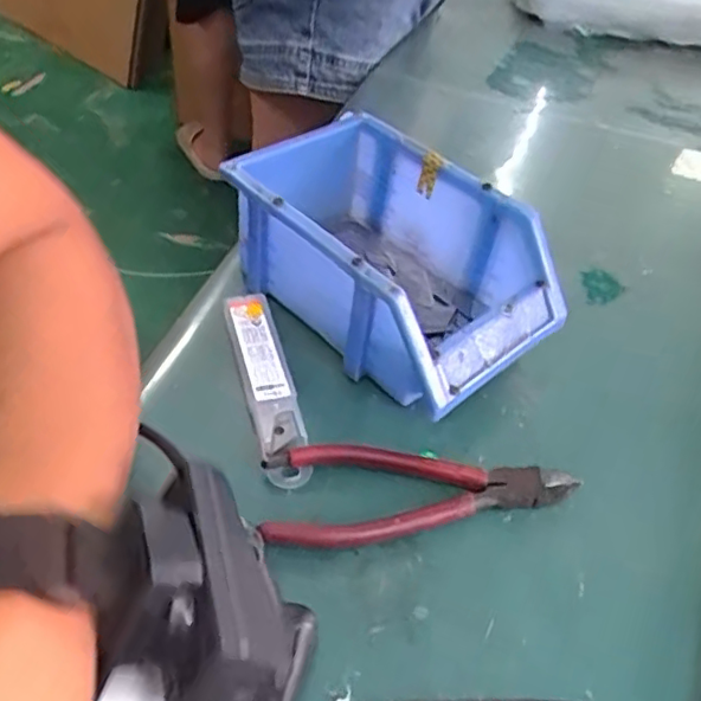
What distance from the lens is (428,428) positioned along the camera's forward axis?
14.86 inches

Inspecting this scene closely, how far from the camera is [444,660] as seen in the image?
0.964ft

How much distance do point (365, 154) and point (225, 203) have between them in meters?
1.200

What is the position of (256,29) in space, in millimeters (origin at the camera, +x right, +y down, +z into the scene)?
(-95, -326, 717)

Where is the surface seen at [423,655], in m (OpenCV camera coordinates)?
(0.030, 0.127, 0.294)

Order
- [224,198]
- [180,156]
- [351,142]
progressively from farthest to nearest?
[180,156], [224,198], [351,142]

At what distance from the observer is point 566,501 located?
1.150 feet

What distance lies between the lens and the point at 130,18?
2010mm

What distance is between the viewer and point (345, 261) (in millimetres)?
359

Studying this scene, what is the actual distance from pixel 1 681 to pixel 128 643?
3.7cm

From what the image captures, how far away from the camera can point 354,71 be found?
673mm

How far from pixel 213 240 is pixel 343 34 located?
100.4 centimetres

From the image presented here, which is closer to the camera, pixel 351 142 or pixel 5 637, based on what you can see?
pixel 5 637

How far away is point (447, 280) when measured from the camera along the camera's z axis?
46.4cm

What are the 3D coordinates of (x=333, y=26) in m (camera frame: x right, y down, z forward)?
(-0.016, -0.310, 0.677)

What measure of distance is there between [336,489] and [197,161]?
165.9 cm

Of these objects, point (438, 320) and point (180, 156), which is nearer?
point (438, 320)

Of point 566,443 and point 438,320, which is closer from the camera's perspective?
point 566,443

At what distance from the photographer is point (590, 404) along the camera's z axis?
1.294ft

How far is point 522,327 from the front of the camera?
15.30 inches

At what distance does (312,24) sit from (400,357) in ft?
1.460

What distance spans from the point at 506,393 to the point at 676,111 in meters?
0.426

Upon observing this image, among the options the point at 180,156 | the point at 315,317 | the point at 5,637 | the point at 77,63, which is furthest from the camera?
the point at 77,63
